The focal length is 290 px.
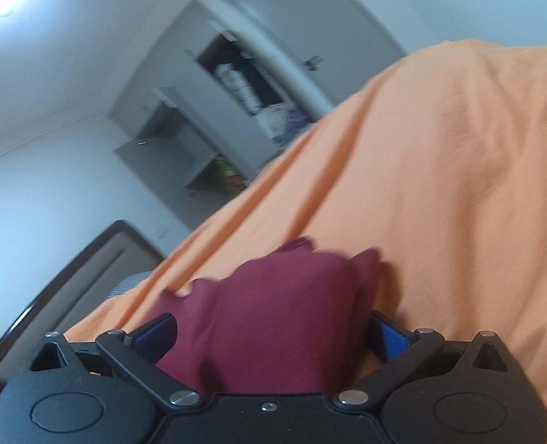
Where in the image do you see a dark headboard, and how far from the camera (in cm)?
[54, 280], 152.2 cm

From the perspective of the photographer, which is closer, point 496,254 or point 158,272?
point 496,254

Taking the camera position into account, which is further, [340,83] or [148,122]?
[148,122]

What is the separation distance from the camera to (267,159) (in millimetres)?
2911

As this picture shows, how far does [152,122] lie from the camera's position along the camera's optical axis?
3.127 meters

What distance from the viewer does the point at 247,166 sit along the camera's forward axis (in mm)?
2923

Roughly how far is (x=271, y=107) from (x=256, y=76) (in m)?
0.374

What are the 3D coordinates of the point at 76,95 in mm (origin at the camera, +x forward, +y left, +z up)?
(2411, 2157, 1455)

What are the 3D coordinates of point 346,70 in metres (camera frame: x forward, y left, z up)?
(2.358, -0.676, 1.419)

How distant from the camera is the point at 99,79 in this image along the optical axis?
2554 mm

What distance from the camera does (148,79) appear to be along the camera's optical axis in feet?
8.935

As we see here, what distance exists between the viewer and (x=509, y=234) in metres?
0.087

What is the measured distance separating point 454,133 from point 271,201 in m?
0.328

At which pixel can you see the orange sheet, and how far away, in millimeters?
(458,173), 133 millimeters

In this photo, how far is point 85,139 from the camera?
8.495 ft

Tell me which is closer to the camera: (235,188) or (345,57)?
(345,57)

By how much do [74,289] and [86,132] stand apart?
1.955 meters

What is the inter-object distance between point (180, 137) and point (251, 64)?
152.9 cm

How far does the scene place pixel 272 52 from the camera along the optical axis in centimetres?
240.8
